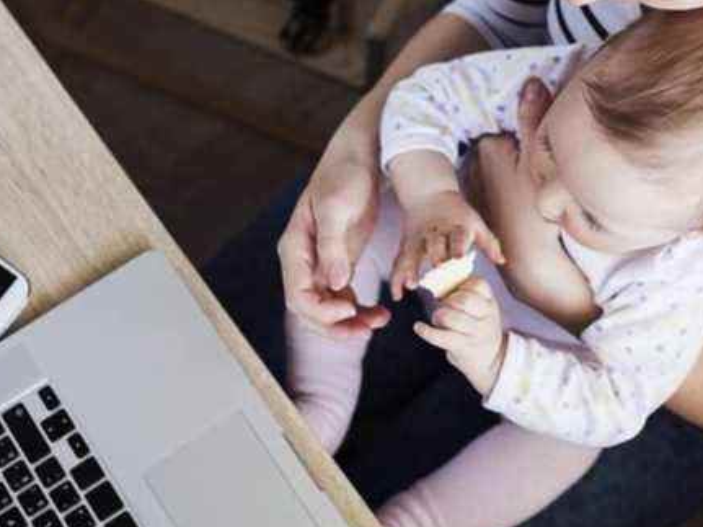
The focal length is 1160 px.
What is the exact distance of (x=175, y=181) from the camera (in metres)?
1.86

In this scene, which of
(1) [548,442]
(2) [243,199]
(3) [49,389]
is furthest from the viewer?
(2) [243,199]

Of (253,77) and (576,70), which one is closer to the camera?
(576,70)

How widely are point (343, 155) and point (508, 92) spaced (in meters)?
0.16

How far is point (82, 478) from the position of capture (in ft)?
2.87

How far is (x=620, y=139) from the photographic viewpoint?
2.77 feet

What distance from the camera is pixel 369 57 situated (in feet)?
5.68

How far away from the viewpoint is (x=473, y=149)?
1.11 m

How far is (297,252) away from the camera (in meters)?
1.01

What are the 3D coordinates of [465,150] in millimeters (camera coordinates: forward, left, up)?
(1128, -112, 110)

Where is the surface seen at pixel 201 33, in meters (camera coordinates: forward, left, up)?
(1.92, 0.25, 0.39)

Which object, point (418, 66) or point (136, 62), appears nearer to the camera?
point (418, 66)

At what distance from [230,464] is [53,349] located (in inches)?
6.5

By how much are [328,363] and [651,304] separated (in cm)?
31

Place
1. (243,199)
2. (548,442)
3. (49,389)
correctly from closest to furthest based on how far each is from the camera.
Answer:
(49,389), (548,442), (243,199)

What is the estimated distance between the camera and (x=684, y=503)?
3.78 feet

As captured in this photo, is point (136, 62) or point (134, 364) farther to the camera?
point (136, 62)

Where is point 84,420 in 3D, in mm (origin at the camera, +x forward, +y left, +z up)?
(884, 202, -118)

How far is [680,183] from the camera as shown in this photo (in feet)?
2.76

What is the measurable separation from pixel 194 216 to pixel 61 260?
0.93 m

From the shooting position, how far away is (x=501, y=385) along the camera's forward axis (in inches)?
36.7

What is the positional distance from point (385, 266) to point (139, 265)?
30 centimetres
